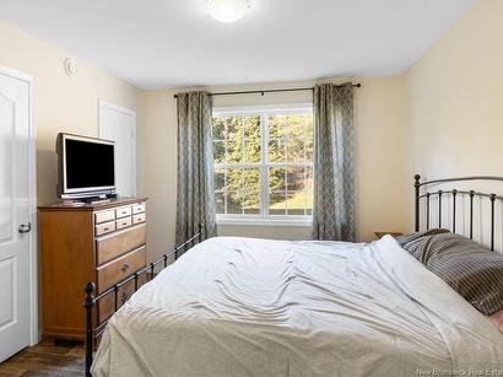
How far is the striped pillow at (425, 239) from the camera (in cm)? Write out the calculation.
Endpoints: (418, 259), (449, 230)
Actual size ≈ 28.6 cm
Size in the image = √((449 - 418)² + (259 - 230)²) = 42 px
Focal length ≈ 330 px
Depth = focal length × actual size / size in the image = 330 × 28.6 / 42 = 224.7 cm
